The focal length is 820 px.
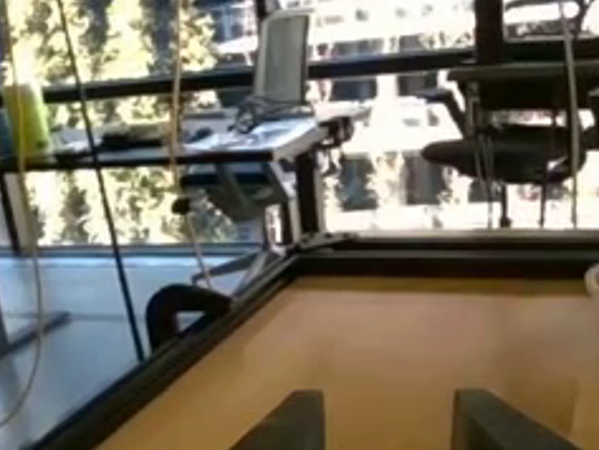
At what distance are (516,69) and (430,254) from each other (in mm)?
546

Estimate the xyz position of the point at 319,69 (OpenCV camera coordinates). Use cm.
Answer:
(8.4, -62.8, 340.1)

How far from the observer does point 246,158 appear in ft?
7.346

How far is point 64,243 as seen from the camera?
4.041m

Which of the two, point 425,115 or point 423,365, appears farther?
point 425,115

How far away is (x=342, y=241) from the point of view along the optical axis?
873 millimetres

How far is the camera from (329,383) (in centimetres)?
58.8

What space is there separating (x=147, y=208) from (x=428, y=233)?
292.5 cm

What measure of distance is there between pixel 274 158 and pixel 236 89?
1359mm

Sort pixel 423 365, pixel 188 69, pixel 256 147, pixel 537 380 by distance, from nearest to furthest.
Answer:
pixel 537 380
pixel 423 365
pixel 256 147
pixel 188 69

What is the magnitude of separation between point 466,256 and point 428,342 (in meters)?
0.173

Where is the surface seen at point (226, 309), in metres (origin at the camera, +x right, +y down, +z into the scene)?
(-0.063, 0.074, 0.702)

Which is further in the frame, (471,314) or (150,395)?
(471,314)

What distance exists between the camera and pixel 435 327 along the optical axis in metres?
0.670

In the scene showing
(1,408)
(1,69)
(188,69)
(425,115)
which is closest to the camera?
(1,408)

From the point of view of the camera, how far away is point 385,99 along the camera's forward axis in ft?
10.913

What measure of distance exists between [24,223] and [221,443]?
3.785 metres

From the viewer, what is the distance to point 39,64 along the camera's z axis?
3849 mm

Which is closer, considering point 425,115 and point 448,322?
point 448,322

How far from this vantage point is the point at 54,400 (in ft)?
8.986

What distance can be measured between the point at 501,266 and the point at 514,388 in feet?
0.777

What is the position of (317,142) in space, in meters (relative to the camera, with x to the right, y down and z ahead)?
(0.054, -0.241, 2.474)

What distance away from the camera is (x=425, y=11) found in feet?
10.589
